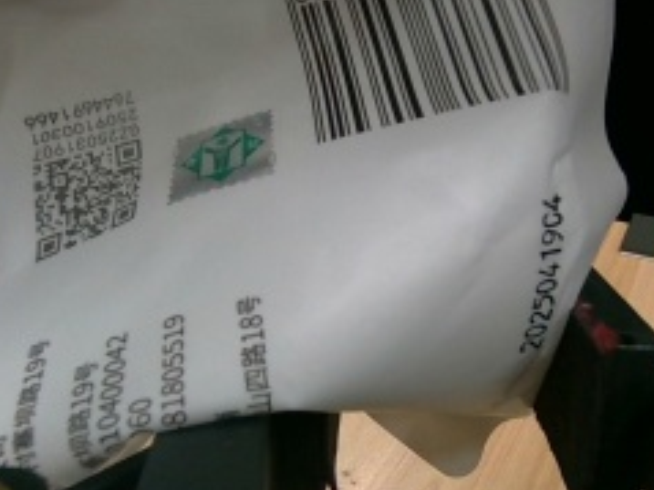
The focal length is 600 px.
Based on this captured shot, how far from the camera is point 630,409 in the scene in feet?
0.221

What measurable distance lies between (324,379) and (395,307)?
1.1 cm

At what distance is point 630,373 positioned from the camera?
0.215 feet

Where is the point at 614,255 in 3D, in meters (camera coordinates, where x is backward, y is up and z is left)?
(-0.332, -0.006, -0.167)

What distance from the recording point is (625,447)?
0.069 meters

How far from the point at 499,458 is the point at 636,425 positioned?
175mm

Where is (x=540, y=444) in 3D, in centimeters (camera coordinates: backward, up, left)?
(-23.0, -8.1, -8.6)

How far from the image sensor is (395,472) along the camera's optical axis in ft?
0.751

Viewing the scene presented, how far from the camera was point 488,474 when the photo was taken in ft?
0.731

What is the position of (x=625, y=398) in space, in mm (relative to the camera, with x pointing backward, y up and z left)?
(-67, -18, -35)

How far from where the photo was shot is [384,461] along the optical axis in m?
0.234

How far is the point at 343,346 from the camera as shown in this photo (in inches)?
2.47

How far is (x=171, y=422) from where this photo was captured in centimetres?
6.4

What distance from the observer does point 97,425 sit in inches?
2.55
